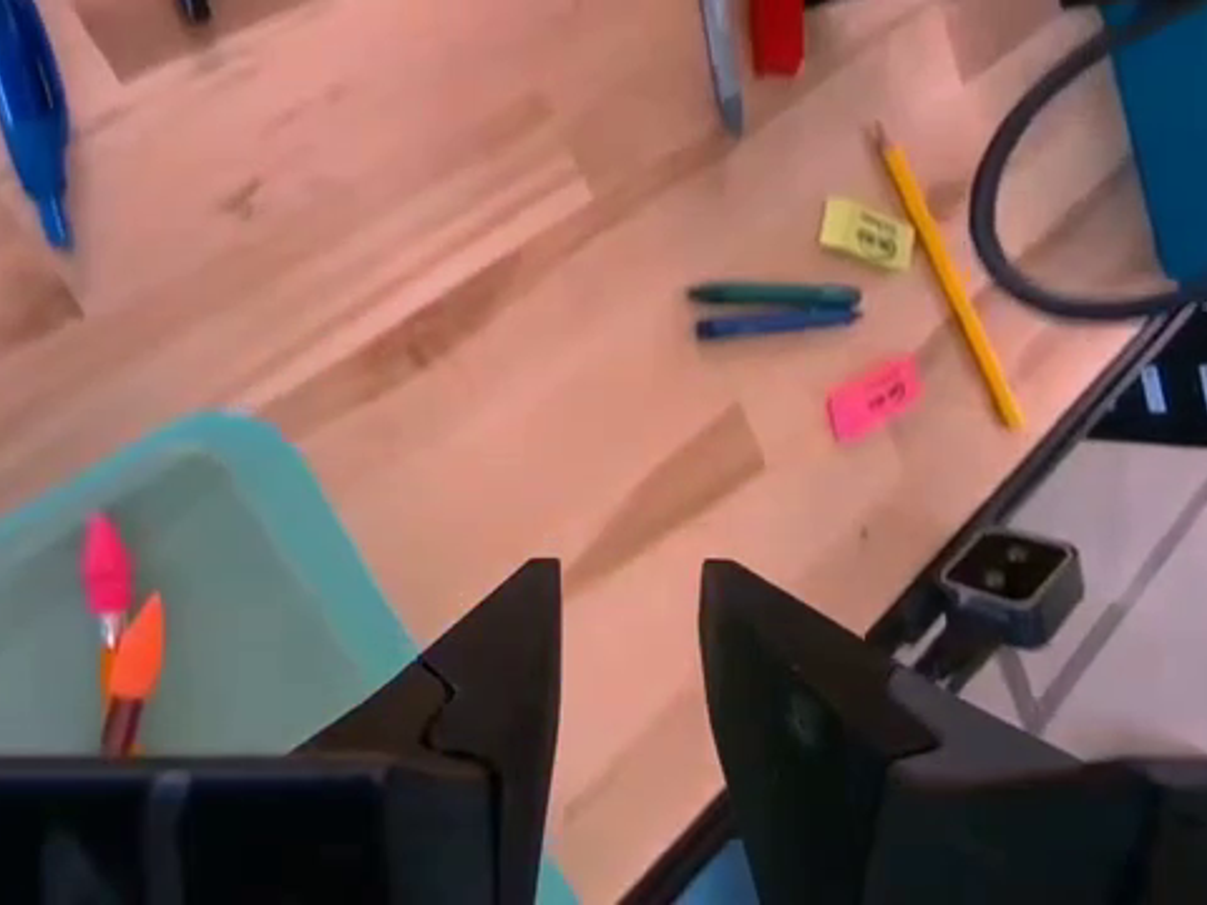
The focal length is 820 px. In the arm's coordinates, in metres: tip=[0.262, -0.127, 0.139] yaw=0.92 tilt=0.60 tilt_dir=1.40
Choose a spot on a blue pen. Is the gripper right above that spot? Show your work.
Blue pen: pixel (13, 38)
Spot straight below the gripper: (335, 488)
Error right in the image ≈ -0.073 m
Error up in the image ≈ 0.111 m
Image right, in the arm's axes = (cos(yaw), sin(yaw)) = (cos(0.92), sin(0.92)) = (0.606, 0.796)
Image up, in the arm's axes = (-sin(yaw), cos(yaw)) = (-0.796, 0.606)
Move = error right × image right + error up × image up = -0.073 × (0.606, 0.796) + 0.111 × (-0.796, 0.606) = (-0.133, 0.009) m
Target = tip + move = (0.262, -0.127) + (-0.133, 0.009) = (0.129, -0.118) m
Distance to move = √((-0.133)² + 0.009²) = 0.133 m
Lined up (within 0.02 m)? 0.133 ≥ 0.02, so no
